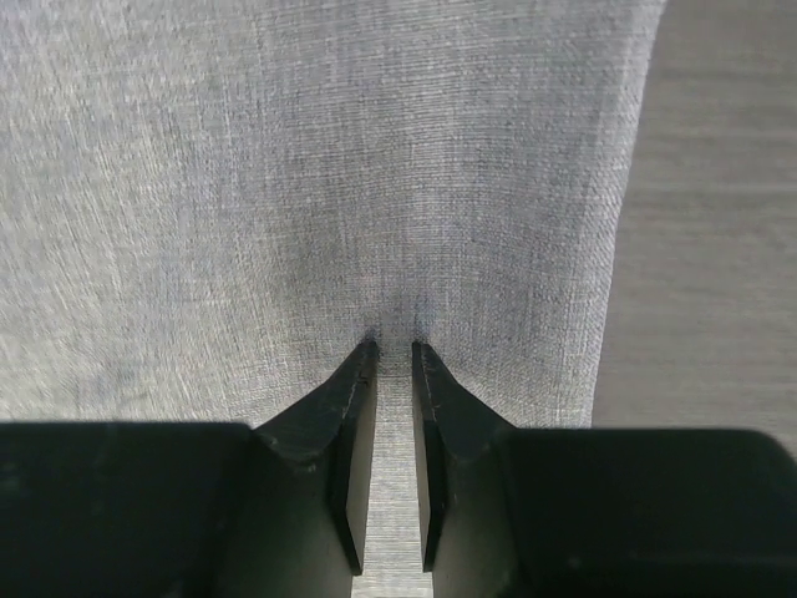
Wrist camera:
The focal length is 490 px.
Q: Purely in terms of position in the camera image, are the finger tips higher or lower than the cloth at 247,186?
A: In the camera image, the finger tips appear lower than the cloth at 247,186.
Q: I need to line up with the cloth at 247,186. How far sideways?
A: To be in line with the cloth at 247,186, the fingertips should slide 3.9 cm to the left.
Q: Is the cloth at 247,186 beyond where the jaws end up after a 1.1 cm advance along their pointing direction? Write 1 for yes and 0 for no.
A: 1
